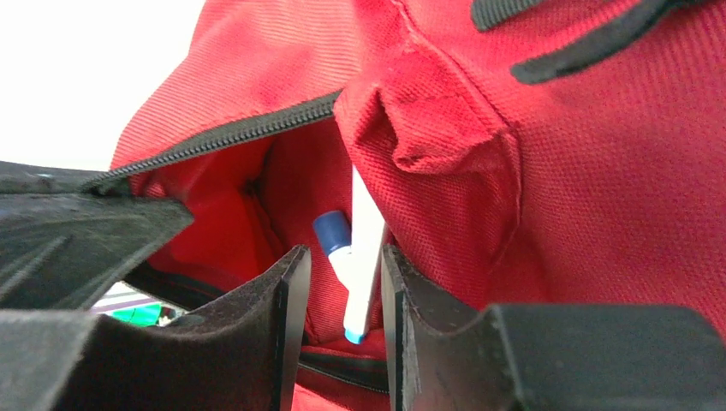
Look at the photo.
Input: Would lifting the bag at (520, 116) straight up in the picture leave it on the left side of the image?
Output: no
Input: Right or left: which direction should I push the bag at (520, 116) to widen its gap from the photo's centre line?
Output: right
